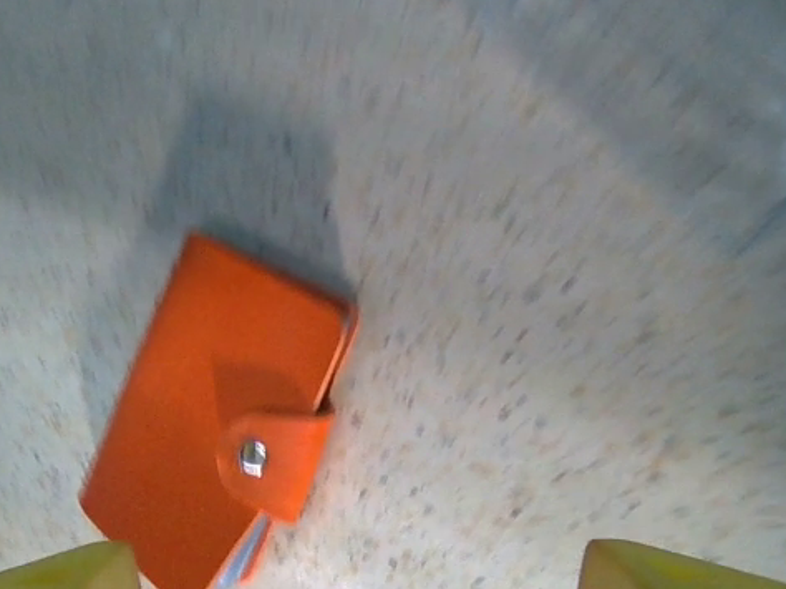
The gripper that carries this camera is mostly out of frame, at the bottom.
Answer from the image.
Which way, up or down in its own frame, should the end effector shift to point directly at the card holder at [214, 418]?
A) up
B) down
B)
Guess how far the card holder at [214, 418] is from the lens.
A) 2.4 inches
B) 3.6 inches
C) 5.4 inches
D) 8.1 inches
D)
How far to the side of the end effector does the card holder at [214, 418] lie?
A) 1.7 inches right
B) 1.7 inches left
B)
